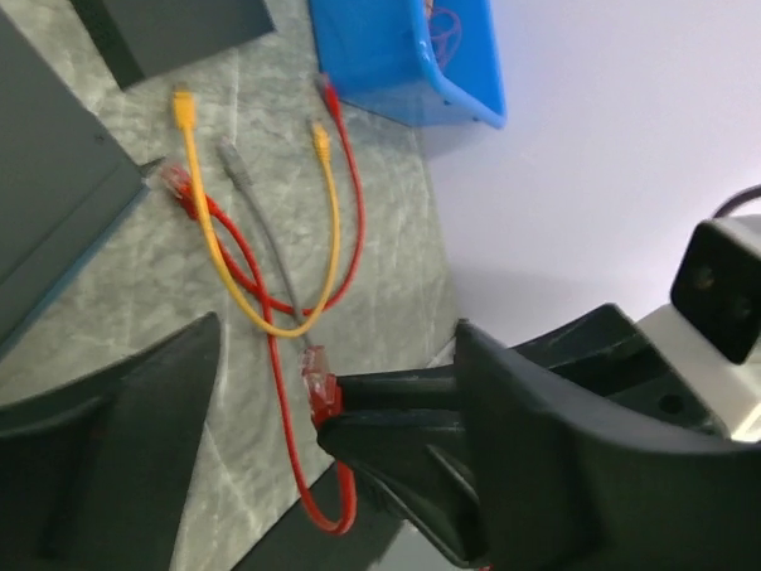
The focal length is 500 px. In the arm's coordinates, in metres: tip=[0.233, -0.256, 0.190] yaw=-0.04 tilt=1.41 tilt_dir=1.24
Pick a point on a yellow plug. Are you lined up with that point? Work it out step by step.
Yellow plug: at (183, 97)
Spot straight below the gripper: (16, 368)
Offset right in the image ~ 0.052 m
Offset up in the image ~ 0.188 m
Image right, in the arm's axes = (cos(yaw), sin(yaw)) = (cos(-0.04), sin(-0.04)) = (0.999, -0.040)
Image up, in the arm's axes = (-sin(yaw), cos(yaw)) = (0.040, 0.999)
Move = offset right * image right + offset up * image up = 0.052 * (0.999, -0.040) + 0.188 * (0.040, 0.999) = (0.059, 0.186) m
Target = tip + move = (0.233, -0.256) + (0.059, 0.186) = (0.292, -0.070) m
Distance to move = sqrt(0.059**2 + 0.186**2) = 0.195 m
Lined up (within 0.02 m)? 0.195 >= 0.02, so no
